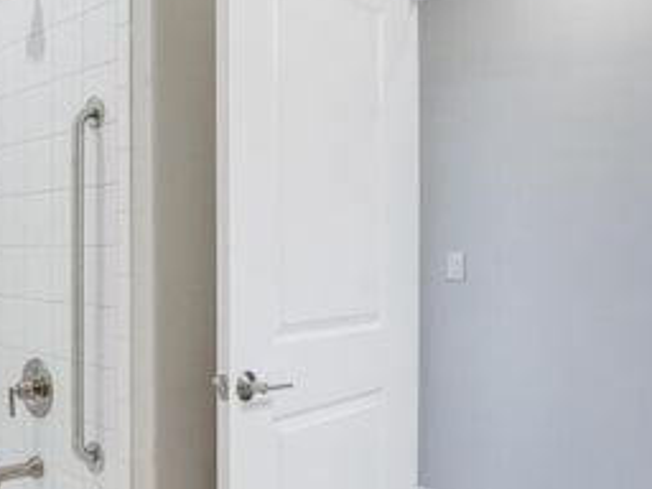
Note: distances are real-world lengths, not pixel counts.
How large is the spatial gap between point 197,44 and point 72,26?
0.38 metres

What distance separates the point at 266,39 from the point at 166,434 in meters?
0.96

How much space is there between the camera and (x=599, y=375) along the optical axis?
124 inches

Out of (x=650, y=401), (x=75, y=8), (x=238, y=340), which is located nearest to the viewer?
(x=238, y=340)

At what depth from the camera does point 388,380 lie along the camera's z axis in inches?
87.5

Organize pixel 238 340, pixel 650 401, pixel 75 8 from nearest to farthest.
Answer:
pixel 238 340, pixel 75 8, pixel 650 401

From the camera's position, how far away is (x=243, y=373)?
5.49 feet

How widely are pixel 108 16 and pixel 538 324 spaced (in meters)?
2.14

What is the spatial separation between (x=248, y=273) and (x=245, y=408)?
11.7 inches

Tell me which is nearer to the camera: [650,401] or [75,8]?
[75,8]

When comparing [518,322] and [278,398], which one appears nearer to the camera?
[278,398]

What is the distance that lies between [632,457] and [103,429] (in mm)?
2058

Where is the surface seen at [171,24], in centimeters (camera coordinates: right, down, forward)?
(-38, -54, 185)

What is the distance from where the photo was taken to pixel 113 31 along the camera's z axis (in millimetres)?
1880

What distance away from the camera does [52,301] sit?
2.05m

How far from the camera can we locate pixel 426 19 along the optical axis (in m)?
3.53

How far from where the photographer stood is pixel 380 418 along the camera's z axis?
219cm

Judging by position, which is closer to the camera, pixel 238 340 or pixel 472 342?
pixel 238 340

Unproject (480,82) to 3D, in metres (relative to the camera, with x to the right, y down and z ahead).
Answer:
(0.61, -0.68, 3.41)

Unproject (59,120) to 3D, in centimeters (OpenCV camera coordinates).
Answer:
(-74, -34, 203)

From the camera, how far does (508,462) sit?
3.35 metres

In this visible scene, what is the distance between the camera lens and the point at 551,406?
3.25 meters

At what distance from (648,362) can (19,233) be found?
2.27 m
